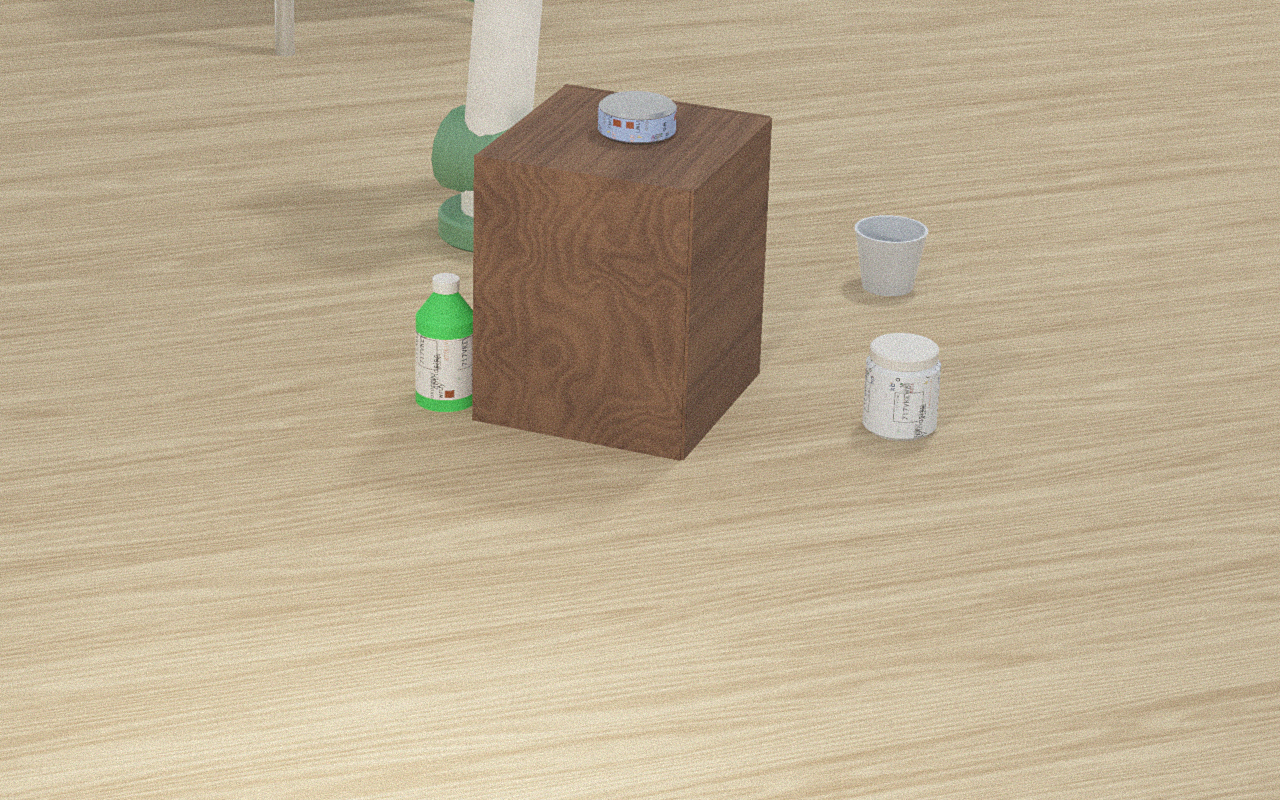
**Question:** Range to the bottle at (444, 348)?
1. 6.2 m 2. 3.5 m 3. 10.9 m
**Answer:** 2.

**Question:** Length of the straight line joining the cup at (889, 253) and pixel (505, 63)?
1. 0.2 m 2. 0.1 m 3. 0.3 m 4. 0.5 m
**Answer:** 4.

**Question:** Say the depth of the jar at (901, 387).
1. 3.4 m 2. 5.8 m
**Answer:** 1.

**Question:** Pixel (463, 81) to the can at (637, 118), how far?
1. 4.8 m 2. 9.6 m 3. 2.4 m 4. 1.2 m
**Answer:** 4.

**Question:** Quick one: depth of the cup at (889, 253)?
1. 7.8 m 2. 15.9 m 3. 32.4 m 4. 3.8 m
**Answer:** 4.

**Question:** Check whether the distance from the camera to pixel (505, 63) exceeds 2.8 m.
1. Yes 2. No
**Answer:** 1.

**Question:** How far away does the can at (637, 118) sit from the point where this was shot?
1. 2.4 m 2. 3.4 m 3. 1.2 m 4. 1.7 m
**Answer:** 2.

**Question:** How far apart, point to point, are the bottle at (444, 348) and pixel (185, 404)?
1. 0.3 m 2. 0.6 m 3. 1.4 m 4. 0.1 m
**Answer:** 1.

